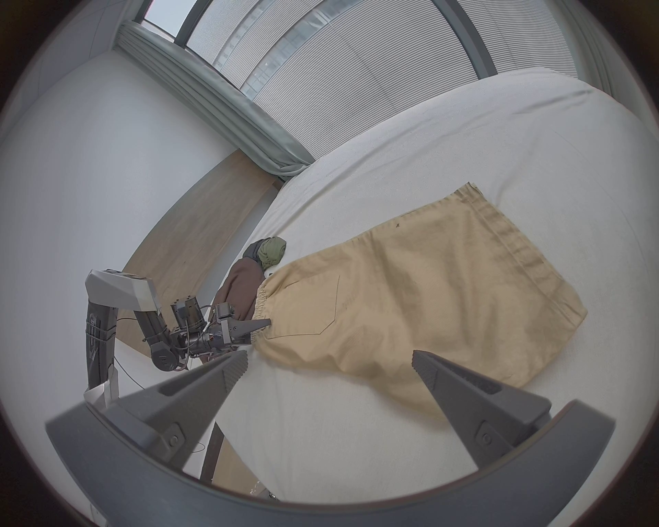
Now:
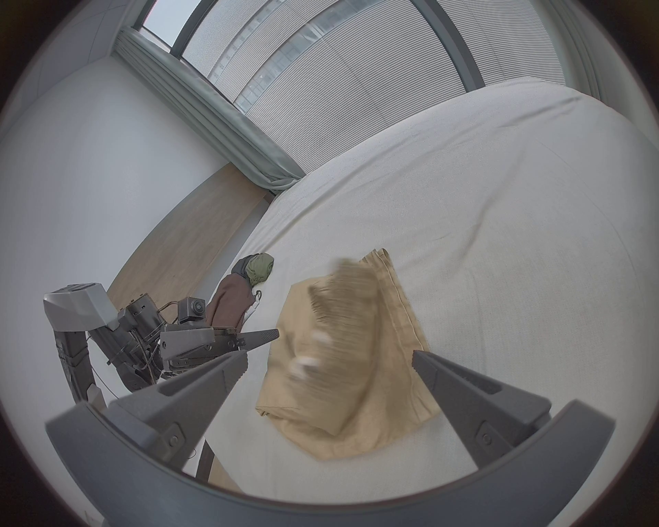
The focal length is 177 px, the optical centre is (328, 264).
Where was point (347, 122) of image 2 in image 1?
[357, 107]
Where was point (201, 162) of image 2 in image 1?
[210, 150]
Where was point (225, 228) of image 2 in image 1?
[235, 215]
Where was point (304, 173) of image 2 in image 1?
[314, 159]
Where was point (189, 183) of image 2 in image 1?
[198, 170]
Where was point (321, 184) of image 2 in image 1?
[332, 169]
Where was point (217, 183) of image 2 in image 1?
[226, 170]
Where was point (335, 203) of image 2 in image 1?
[348, 187]
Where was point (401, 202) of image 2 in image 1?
[416, 185]
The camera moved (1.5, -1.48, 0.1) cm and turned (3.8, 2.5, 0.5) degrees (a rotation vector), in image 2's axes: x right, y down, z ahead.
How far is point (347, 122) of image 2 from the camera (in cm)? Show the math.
In image 1: (357, 107)
Lens distortion: too large to triangulate
Depth by eye ≈ 96.3 cm
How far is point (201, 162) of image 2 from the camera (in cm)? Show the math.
In image 1: (210, 150)
Lens distortion: too large to triangulate
Depth by eye ≈ 101.0 cm
